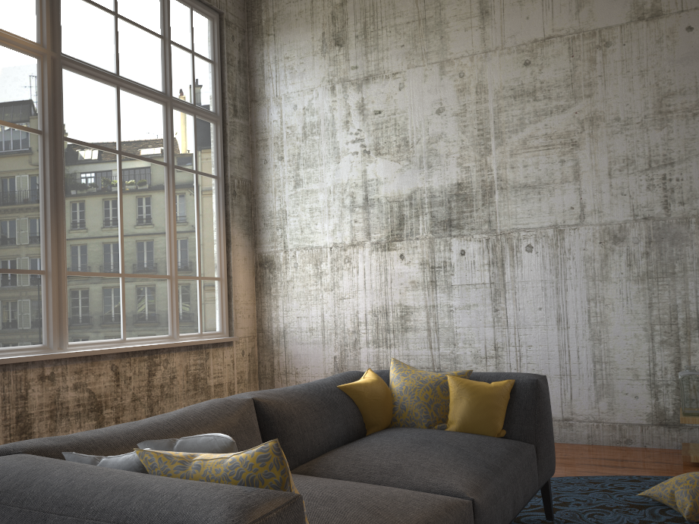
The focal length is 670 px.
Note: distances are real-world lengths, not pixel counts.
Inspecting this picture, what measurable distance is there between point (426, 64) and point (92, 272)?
359 centimetres

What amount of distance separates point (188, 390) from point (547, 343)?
325cm

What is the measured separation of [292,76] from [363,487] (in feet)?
18.1

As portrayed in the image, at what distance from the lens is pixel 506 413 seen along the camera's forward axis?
3490mm

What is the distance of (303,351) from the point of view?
6.93 meters

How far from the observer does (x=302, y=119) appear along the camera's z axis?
7.06m

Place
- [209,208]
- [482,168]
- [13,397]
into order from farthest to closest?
[209,208], [482,168], [13,397]

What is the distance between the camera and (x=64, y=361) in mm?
4913

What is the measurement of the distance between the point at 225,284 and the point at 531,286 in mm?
2994

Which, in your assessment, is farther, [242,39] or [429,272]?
[242,39]

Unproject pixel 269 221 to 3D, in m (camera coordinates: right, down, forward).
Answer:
(-0.86, -0.43, 7.19)

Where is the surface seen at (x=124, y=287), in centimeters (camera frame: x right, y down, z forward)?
(-189, 22, 561)

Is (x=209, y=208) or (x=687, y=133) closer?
(x=687, y=133)

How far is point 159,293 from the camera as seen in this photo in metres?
5.98

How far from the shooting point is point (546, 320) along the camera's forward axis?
588 cm

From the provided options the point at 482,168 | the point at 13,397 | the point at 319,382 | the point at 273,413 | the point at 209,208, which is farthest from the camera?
the point at 209,208

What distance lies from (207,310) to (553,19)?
13.6ft

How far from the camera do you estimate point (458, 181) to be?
248 inches

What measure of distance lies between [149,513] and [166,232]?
4965 mm

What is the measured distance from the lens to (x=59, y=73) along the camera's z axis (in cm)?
512

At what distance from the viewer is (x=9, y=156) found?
15.5 ft

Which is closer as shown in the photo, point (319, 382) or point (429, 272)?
point (319, 382)

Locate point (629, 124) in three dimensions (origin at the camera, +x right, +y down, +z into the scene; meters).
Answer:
(2.32, -1.14, 5.66)
